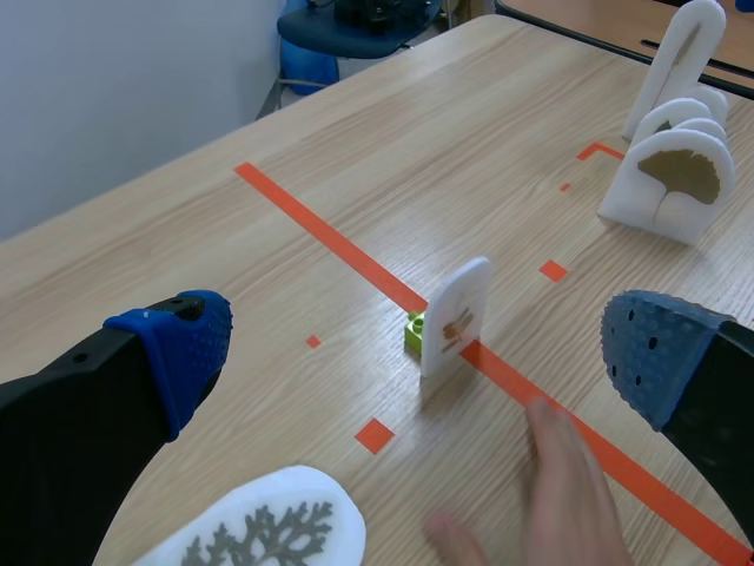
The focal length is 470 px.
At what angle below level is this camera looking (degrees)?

51

